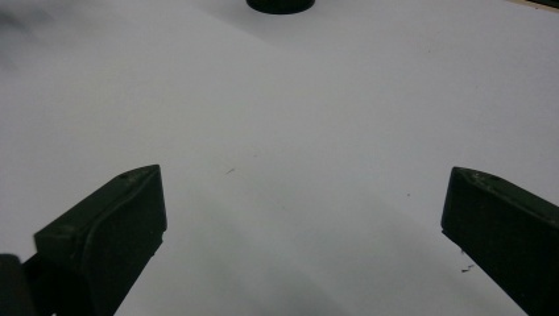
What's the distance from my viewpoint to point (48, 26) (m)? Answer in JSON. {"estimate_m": 0.302}
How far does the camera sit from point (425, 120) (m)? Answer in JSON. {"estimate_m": 0.211}
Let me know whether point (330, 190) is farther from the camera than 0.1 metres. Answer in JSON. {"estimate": true}
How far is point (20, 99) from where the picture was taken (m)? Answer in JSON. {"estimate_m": 0.227}
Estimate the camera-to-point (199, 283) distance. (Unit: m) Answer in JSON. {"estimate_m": 0.139}
